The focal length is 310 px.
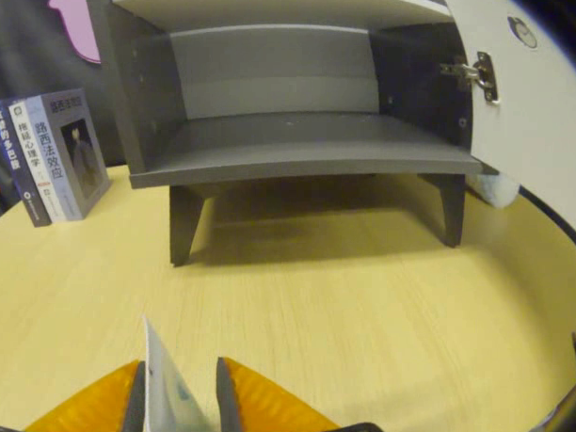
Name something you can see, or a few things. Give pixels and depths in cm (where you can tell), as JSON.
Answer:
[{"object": "wooden table", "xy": [345, 319], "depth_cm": 23.9}, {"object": "black cable", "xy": [572, 234]}, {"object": "dark grey cabinet", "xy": [224, 38], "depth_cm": 39.8}, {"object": "metal hinge", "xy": [479, 76]}]

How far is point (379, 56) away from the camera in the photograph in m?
0.42

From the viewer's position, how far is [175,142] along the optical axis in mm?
315

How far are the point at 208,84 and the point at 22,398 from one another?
20.12 inches

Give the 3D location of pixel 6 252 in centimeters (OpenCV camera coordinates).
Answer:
(-44.0, 5.7, 33.6)

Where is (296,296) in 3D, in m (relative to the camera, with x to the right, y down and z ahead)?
(0.010, 0.080, 0.268)

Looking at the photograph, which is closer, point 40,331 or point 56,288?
point 40,331

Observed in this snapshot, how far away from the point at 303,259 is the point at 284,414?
23.5 centimetres

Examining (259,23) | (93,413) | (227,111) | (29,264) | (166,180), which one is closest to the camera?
(93,413)

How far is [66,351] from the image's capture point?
0.600 feet

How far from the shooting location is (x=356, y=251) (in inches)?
13.19

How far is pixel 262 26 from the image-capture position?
1.302ft

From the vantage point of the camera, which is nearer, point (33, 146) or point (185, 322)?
point (185, 322)

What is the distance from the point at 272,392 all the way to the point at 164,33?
0.48 m

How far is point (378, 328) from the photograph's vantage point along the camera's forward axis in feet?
0.75

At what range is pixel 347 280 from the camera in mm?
287

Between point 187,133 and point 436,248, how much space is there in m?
0.34

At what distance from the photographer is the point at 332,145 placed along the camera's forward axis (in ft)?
0.93
